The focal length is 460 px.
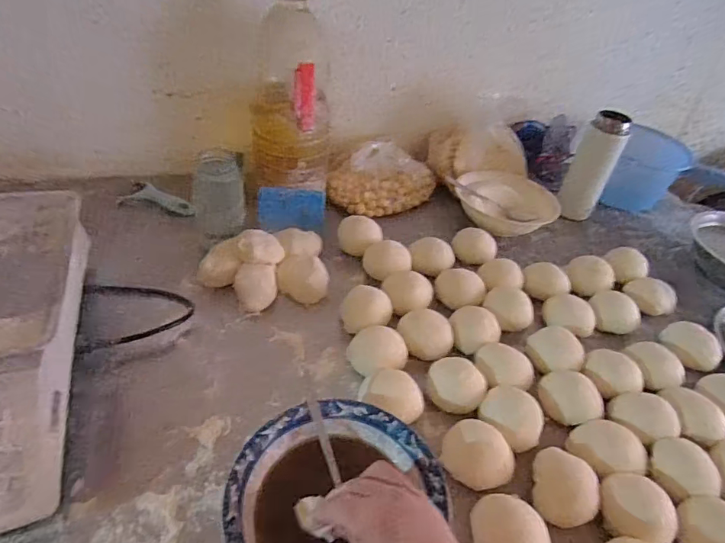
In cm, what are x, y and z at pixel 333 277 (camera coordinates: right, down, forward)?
(-4.2, 0.9, 65.8)

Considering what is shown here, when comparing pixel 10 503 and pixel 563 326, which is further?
pixel 563 326

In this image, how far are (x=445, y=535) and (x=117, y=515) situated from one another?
0.270 meters

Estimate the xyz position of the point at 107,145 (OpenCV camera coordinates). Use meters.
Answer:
(-0.401, -0.199, 0.731)

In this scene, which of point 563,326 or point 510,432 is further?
point 563,326

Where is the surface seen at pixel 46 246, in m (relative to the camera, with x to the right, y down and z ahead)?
(-0.331, -0.026, 0.486)

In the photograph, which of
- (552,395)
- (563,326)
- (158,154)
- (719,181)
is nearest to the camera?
(552,395)

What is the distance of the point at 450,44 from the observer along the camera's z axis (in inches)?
31.83

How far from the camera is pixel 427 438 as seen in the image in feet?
1.560

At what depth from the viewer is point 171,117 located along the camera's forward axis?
0.738 meters

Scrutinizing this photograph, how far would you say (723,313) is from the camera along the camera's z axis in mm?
655

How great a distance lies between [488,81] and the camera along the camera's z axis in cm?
85.5

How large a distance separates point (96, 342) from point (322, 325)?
0.249 metres

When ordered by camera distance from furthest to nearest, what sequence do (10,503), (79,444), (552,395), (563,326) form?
(563,326), (552,395), (79,444), (10,503)

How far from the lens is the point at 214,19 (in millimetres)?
683

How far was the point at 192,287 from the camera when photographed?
1.963 feet

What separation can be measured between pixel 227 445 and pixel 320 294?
220mm

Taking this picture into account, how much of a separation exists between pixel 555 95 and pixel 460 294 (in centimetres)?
51.1

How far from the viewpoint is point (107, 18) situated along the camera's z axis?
652 millimetres

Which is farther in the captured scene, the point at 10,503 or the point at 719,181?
the point at 719,181

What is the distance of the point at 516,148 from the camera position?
84.1cm

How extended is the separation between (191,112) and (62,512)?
22.84 inches

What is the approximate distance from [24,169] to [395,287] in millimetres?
604
